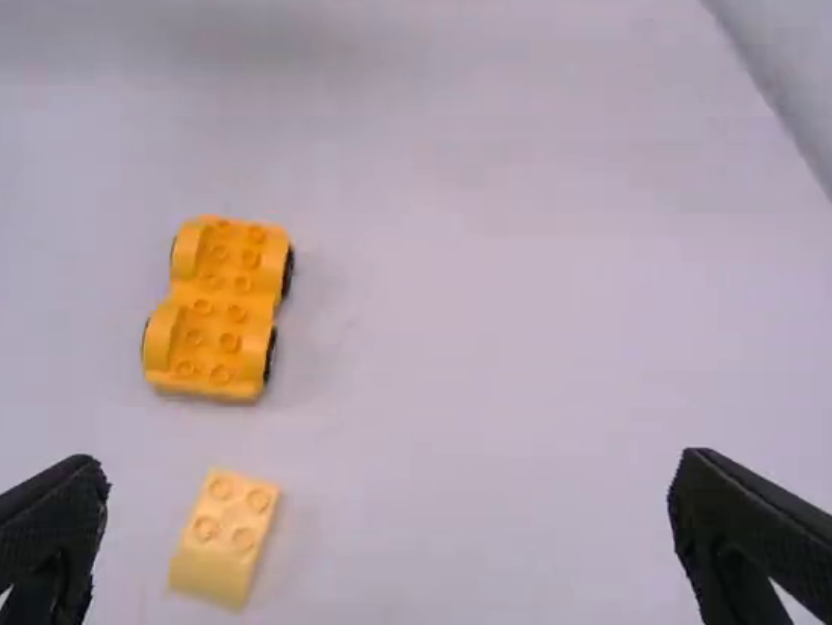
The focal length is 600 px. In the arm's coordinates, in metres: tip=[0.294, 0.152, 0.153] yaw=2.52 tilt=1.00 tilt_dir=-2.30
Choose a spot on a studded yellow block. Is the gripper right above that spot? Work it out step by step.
Studded yellow block: pixel (214, 563)
Spot straight below the gripper: (323, 572)
Gap right in the picture ~ -0.046 m
Gap up in the picture ~ 0.002 m
Picture right, in the arm's axes = (cos(yaw), sin(yaw)) = (cos(2.52), sin(2.52)) = (-0.813, 0.582)
Picture up, in the arm's axes = (-sin(yaw), cos(yaw)) = (-0.582, -0.813)
Move = gap right * picture right + gap up * picture up = -0.046 * (-0.813, 0.582) + 0.002 * (-0.582, -0.813) = (0.036, -0.028) m
Target = tip + move = (0.294, 0.152) + (0.036, -0.028) = (0.330, 0.124) m
Length of the move = sqrt(0.036**2 + (-0.028)**2) = 0.046 m
Lined up (within 0.02 m)? 0.046 >= 0.02, so no
